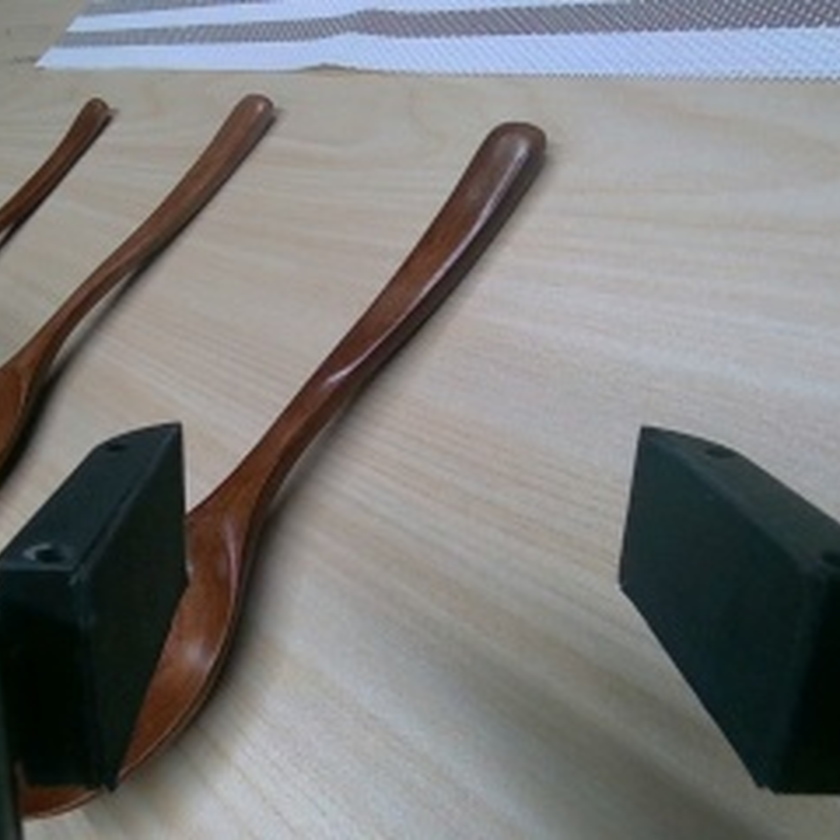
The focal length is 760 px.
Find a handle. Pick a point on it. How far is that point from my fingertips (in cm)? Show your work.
Where the fingertips would meet: at (391, 464), depth ≈ 11.2 cm
Handle: at (505, 166), depth ≈ 17.5 cm
Forward = object depth - fingertip depth = 17.5 - 11.2 = 6.3 cm
Right of the fingertips ≈ 3.1 cm
Down from the fingertips ≈ -6.5 cm
Distance = √(forward² + right² + down²) = √(6.3² + 3.1² + (-6.5)²) = 9.6 cm
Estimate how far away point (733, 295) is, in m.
0.139
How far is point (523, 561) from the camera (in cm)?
13.4
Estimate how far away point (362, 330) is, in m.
0.171
